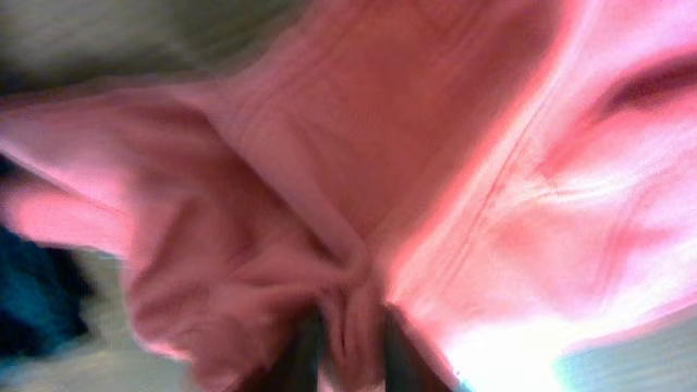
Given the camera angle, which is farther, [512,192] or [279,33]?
[512,192]

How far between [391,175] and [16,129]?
16.2cm

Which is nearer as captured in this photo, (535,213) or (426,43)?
(426,43)

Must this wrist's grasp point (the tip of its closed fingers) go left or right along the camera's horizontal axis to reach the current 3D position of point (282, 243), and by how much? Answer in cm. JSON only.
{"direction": "left", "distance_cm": 2.9}

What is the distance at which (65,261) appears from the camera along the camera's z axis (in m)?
0.18

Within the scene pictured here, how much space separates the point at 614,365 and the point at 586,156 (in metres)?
0.17

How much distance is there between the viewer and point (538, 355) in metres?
0.23

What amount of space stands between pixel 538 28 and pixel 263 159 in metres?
0.13

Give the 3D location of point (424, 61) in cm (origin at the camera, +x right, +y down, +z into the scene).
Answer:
(3.0, -5.6, 14.7)

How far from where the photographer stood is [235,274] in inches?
6.10

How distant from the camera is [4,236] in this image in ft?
0.52

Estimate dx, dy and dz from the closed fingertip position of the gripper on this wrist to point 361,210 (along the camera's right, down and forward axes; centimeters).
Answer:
(0.5, -2.7, 6.1)

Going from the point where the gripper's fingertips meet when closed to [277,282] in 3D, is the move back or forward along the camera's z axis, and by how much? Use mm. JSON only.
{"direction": "forward", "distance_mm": 54}

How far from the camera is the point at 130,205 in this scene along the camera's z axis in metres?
0.15

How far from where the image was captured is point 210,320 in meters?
0.16

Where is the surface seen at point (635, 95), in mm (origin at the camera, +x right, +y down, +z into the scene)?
(129, -46, 159)

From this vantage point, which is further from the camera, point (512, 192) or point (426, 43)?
point (512, 192)

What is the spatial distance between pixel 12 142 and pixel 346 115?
0.14 metres

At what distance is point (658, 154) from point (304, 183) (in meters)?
0.17

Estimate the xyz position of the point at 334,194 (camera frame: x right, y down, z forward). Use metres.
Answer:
(-0.007, -0.001, 0.155)

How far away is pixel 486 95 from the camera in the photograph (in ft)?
0.49

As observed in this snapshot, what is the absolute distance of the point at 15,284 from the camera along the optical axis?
0.16 metres

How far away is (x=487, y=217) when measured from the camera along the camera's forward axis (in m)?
0.17

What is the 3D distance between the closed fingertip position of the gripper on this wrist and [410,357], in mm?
34

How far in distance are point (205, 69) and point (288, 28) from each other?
0.04 metres
